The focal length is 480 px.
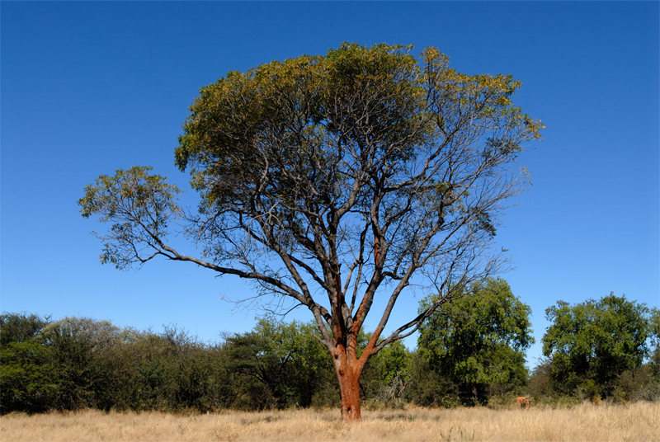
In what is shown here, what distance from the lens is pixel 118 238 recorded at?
13.2 meters

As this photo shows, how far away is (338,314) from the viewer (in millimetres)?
12656

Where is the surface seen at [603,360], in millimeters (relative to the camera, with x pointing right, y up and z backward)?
(18866, -9646, -32875)

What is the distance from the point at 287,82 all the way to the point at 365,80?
2055mm

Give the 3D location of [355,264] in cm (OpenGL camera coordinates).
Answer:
(70, -121, -1334)

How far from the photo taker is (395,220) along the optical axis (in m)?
13.8

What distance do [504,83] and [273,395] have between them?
24.2 metres

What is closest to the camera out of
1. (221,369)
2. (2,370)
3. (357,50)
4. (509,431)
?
(509,431)

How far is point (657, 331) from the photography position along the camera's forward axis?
3297 cm

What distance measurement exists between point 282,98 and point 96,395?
69.1ft

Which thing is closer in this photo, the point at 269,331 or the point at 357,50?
the point at 357,50

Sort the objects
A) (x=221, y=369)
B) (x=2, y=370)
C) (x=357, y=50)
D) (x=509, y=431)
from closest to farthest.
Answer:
(x=509, y=431), (x=357, y=50), (x=2, y=370), (x=221, y=369)

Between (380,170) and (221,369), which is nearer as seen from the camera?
(380,170)

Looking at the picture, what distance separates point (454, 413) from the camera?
17391 millimetres

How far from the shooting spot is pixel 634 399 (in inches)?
1077

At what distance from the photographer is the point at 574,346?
1273 inches

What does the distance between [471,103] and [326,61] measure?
3.99 metres

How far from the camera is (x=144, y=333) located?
172 ft

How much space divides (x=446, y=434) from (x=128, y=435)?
7877 millimetres

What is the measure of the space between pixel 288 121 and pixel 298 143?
2.33 ft

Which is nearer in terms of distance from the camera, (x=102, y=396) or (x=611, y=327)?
(x=102, y=396)

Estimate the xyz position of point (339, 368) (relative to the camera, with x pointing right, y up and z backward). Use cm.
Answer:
(25, -380, -1231)

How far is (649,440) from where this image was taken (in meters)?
9.23
